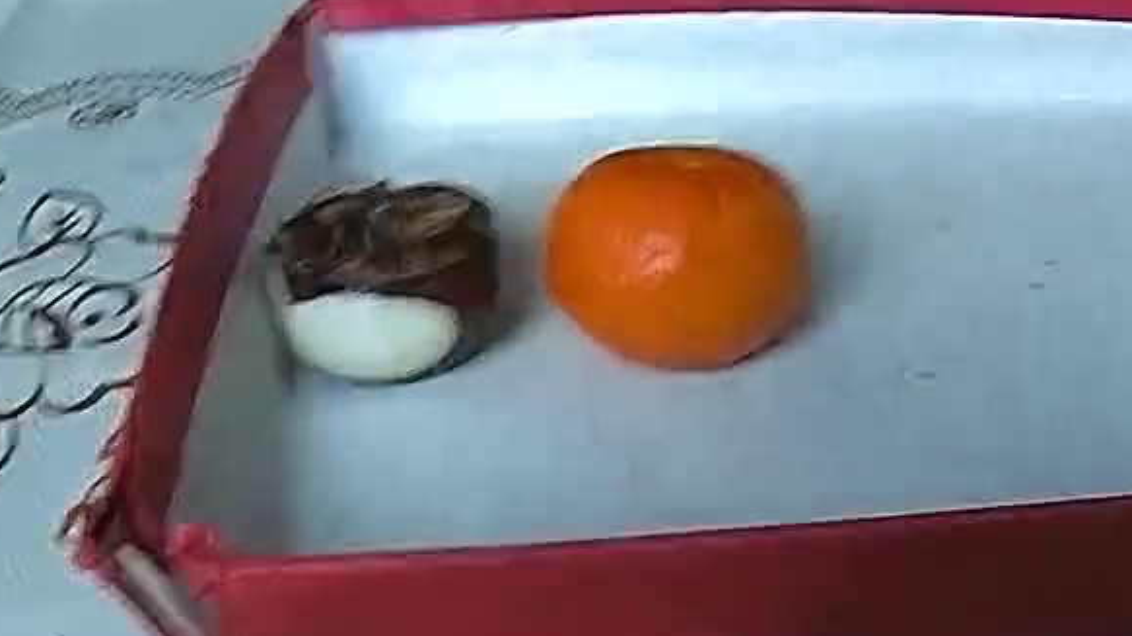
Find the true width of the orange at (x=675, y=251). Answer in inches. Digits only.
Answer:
1.7
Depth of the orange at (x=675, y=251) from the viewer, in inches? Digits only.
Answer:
9.1
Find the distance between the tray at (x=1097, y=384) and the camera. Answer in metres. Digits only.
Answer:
0.243
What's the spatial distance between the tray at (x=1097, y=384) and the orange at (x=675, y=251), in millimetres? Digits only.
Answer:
79
